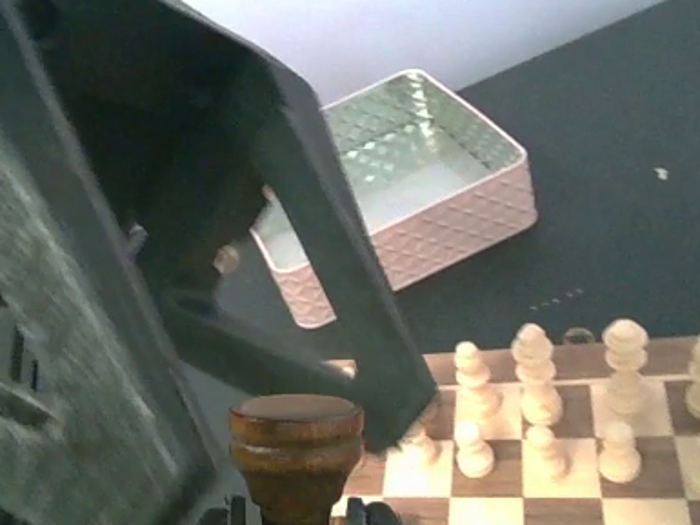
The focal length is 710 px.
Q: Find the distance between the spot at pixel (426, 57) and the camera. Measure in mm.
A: 678 mm.
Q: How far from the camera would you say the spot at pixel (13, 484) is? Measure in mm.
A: 70 mm.
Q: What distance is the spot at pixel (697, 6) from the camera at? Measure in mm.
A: 621 mm.
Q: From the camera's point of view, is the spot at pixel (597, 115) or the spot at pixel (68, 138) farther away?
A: The spot at pixel (597, 115).
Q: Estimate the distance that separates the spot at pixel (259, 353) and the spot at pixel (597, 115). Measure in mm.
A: 469 mm.
